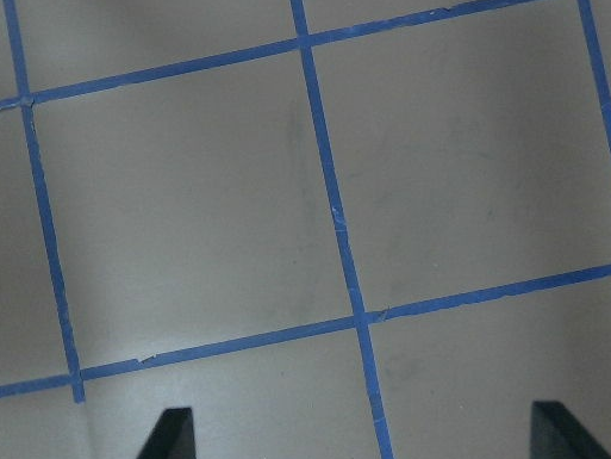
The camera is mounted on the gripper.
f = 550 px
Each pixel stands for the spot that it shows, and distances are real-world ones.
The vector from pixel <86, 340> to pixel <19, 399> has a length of seventy-seven millimetres.
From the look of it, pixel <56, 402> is four hundred seventy-seven millimetres from the camera.
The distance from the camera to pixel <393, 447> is four hundred sixty-six millimetres.
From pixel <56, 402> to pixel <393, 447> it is two hundred eighty-seven millimetres.
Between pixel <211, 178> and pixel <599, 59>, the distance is three hundred forty-one millimetres.
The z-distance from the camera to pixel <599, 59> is four hundred fifty-five millimetres.
